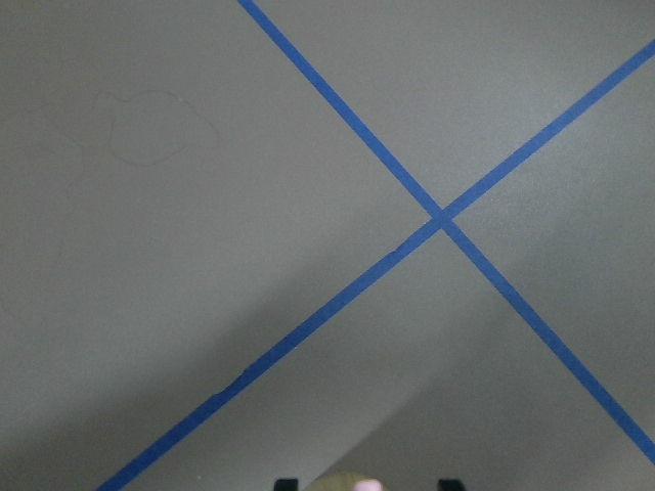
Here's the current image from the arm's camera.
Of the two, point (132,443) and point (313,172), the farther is point (313,172).
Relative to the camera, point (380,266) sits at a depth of 14in.
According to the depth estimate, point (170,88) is 15in from the camera.
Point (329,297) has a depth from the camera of 13in.
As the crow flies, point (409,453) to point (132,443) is 7in.
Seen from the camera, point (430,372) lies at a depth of 13in.
